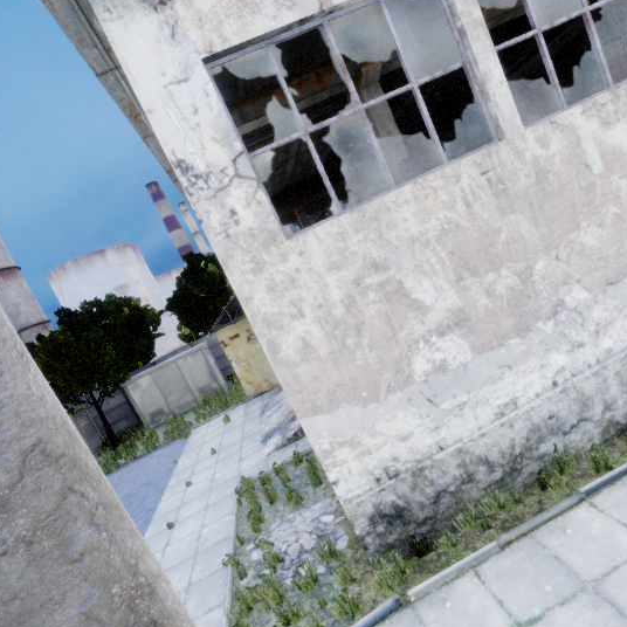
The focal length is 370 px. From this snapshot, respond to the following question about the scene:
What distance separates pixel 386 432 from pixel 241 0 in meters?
6.45

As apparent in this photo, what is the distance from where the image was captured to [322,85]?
8.25m

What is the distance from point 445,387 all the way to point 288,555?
4.51m

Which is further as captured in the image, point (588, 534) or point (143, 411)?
point (143, 411)

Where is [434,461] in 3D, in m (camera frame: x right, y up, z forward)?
(1.93, -2.37, 5.92)

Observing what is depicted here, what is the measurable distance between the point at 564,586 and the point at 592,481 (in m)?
1.94

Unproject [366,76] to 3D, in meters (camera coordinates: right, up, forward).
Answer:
(1.13, 5.03, 8.13)

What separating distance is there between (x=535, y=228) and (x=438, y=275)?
179cm

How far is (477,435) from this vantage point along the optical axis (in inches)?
237

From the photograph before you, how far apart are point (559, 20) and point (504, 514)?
7.90 meters

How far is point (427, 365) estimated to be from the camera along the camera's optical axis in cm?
583

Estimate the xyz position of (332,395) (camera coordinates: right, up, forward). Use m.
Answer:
(0.29, -1.25, 5.61)

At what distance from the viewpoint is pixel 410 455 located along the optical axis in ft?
19.2

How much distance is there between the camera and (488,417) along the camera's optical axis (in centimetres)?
603

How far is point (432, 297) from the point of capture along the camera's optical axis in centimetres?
579

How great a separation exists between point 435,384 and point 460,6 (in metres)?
5.63

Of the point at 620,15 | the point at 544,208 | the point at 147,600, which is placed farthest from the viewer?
the point at 620,15

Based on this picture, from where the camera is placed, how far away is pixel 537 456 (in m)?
6.21

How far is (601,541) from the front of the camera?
490cm

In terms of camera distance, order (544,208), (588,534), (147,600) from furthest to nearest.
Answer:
(544,208)
(588,534)
(147,600)

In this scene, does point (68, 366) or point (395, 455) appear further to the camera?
point (68, 366)

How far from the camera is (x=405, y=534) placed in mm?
5904

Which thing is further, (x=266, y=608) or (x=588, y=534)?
(x=266, y=608)
